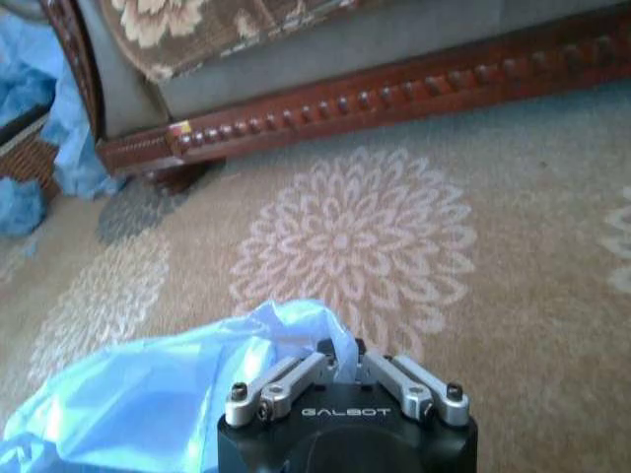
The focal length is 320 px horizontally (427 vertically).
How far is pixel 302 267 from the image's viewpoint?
1.940ft

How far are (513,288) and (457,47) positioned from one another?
30.0 cm

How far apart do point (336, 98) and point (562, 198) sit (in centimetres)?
39.5

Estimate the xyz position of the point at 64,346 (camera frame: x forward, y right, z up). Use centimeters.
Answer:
(67.4, -53.9, -16.6)

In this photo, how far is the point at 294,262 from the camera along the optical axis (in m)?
0.604

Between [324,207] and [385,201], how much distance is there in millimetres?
126

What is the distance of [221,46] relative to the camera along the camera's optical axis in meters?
0.527

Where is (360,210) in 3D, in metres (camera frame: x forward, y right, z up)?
(0.625, 0.081, 0.046)

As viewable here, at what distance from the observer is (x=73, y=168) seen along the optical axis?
952 mm

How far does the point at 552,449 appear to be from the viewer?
33.3 centimetres

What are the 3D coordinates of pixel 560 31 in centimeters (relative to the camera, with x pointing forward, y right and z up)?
(47.4, 36.0, 23.6)

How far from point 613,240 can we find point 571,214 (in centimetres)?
5.7

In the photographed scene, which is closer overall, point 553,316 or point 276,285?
point 553,316

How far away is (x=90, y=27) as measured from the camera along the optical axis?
64.7cm

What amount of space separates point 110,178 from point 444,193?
0.992 m

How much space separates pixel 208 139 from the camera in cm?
73.1

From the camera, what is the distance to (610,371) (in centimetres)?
35.4

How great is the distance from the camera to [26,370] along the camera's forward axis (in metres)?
0.671

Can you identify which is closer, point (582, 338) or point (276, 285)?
point (582, 338)

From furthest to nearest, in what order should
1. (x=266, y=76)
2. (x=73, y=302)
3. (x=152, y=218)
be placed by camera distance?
(x=152, y=218) > (x=73, y=302) > (x=266, y=76)

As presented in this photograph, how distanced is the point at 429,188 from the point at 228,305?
0.410 m

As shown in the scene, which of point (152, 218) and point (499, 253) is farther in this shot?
point (152, 218)

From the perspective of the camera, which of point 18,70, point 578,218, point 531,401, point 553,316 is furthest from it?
point 18,70
